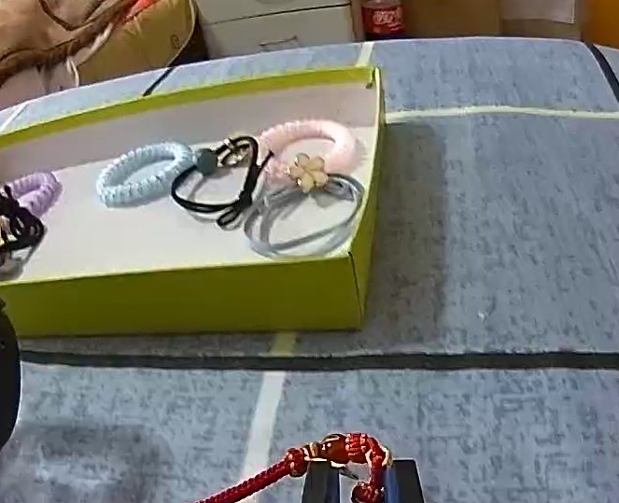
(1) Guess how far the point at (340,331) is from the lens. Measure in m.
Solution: 0.192 metres.
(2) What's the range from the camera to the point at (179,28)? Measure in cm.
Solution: 131.4 centimetres.
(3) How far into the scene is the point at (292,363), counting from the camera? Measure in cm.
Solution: 18.5 centimetres.
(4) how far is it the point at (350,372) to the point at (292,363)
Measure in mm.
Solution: 20 millimetres.
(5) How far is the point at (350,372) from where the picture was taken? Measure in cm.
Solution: 17.7 centimetres.
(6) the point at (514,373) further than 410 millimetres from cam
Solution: No.
